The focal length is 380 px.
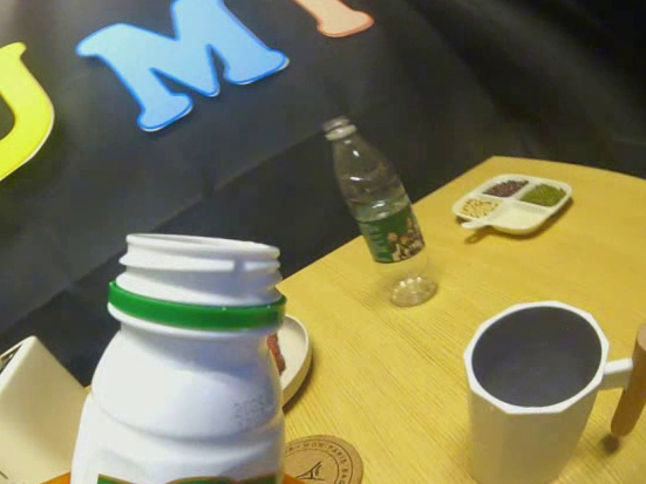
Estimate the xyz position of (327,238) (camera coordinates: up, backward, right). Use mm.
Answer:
(8, -779, 10)

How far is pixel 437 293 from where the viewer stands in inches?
17.56

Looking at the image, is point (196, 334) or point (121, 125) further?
point (121, 125)

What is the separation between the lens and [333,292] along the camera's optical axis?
56.6 centimetres

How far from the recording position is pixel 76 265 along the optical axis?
1.867ft

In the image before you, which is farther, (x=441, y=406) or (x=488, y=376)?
(x=441, y=406)

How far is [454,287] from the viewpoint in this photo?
0.44m

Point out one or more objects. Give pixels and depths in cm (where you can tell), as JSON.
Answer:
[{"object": "tabletop", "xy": [410, 442], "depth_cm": 23.7}, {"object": "cream toaster", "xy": [6, 418], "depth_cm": 22.6}, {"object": "plate", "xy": [296, 354]}, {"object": "round coaster", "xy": [326, 467], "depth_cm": 23.6}, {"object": "clear water bottle", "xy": [385, 213]}, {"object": "divided snack dish", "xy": [514, 202]}]

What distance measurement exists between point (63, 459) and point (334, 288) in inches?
17.96

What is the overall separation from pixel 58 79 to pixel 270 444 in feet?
2.50

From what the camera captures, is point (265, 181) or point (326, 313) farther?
point (265, 181)

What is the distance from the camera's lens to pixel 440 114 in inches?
34.80

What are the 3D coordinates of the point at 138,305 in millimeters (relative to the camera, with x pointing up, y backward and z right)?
(-14, -67, -36)

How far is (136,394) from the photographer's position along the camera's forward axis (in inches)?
2.52

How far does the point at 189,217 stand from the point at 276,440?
631mm

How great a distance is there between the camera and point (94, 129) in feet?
1.86

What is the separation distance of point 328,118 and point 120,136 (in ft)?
1.36

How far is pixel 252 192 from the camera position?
0.70 m
